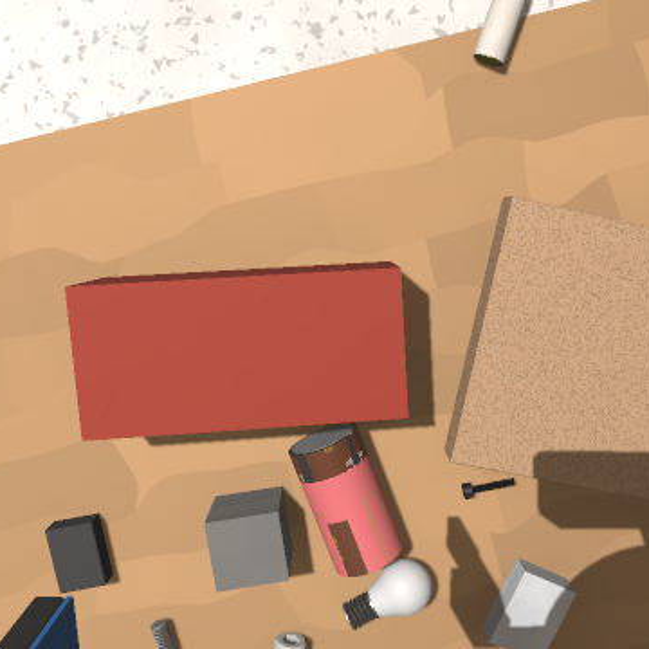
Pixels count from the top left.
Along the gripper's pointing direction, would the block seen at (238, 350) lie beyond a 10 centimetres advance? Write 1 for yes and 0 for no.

1

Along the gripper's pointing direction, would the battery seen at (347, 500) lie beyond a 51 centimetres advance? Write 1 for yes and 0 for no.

0

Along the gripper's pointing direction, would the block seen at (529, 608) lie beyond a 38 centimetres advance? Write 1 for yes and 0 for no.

0

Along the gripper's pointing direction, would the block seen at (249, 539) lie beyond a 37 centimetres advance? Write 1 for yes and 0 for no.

0

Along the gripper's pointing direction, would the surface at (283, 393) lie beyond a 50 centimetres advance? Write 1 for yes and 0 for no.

0

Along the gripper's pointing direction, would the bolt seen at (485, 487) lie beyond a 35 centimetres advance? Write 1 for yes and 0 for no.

0

